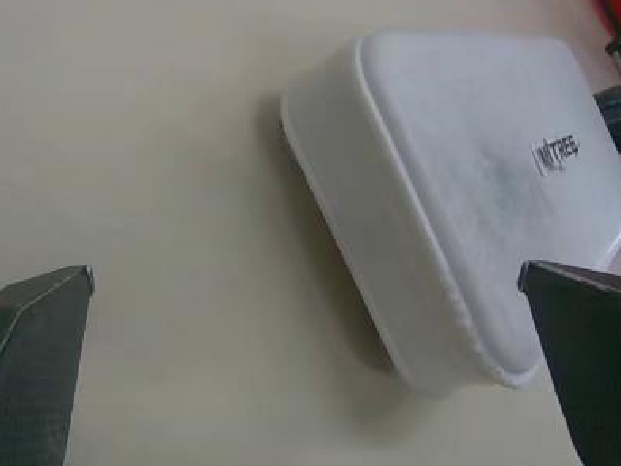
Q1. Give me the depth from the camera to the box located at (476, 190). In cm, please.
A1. 13.9 cm

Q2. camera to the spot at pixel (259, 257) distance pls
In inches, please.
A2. 5.2 in

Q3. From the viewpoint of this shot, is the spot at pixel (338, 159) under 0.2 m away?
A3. yes

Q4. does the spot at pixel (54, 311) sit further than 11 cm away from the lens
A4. no

